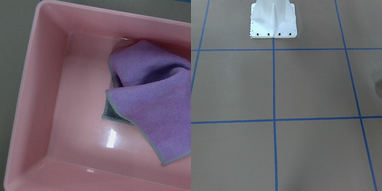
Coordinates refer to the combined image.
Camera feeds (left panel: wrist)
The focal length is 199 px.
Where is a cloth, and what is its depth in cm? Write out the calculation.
Position in the image: (157, 109)
Edges: (135, 125), (185, 59)
Apparent size = √((185 − 135)² + (125 − 59)²) = 83 px
Real size ≈ 11.8 cm
Depth = focal length × real size / apparent size = 199 × 11.8 / 83 = 28.3 cm
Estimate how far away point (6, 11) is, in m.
0.35
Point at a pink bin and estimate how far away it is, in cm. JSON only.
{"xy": [41, 92], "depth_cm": 28.6}
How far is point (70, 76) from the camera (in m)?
0.34
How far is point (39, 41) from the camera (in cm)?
25.4
